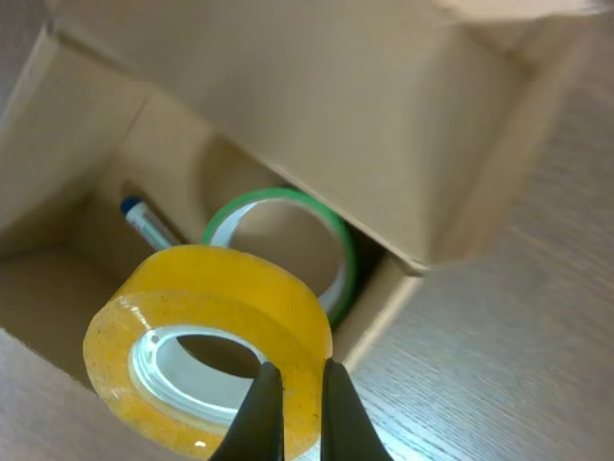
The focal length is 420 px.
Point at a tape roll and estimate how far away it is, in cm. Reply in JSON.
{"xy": [296, 234], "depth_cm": 27.9}
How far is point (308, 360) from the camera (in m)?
0.09
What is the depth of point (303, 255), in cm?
28.1
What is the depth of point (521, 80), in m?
0.23
